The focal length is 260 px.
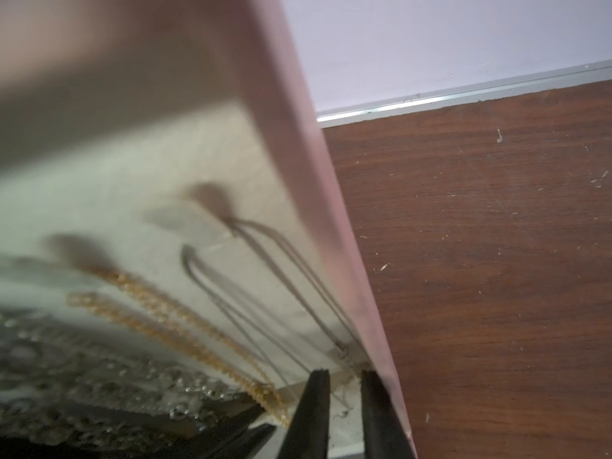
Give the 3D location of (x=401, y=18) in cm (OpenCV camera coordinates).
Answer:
(10.7, -22.0, 27.7)

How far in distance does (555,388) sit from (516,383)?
2.6cm

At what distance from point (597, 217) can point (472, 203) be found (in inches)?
4.37

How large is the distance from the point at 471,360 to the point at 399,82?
0.317 m

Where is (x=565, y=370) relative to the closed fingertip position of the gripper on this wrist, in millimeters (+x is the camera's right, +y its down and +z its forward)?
(190, 51, 82)

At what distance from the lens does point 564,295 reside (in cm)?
19.7

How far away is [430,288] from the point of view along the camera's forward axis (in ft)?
0.758

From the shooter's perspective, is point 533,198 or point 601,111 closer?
point 533,198

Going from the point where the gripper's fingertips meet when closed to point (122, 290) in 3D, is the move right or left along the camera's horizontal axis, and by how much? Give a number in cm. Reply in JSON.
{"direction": "left", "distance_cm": 6.0}

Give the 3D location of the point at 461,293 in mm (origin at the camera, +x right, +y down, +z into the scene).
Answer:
(144, 55, 221)

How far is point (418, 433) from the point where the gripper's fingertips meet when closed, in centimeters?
15.3

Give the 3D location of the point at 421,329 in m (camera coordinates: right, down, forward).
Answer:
(0.103, 0.083, 0.218)

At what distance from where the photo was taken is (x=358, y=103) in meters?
0.366

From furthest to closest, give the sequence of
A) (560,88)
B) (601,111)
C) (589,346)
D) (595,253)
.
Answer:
1. (560,88)
2. (601,111)
3. (595,253)
4. (589,346)

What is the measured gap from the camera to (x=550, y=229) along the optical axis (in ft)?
0.733

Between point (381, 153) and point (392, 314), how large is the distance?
0.617 ft

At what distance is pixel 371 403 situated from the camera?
0.073 m

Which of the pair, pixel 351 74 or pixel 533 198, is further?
pixel 351 74

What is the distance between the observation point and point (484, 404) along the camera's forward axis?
183 mm

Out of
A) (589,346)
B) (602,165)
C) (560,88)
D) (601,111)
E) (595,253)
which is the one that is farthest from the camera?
(560,88)

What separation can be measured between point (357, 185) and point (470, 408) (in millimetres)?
226

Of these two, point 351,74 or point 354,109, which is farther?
point 354,109

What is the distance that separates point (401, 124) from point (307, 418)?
1.132ft

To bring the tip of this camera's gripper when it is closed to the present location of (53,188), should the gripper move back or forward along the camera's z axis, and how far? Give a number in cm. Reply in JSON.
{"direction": "back", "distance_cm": 3.7}

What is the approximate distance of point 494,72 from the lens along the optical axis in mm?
302

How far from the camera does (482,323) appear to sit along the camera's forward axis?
0.206 m

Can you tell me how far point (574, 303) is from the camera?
0.633 feet
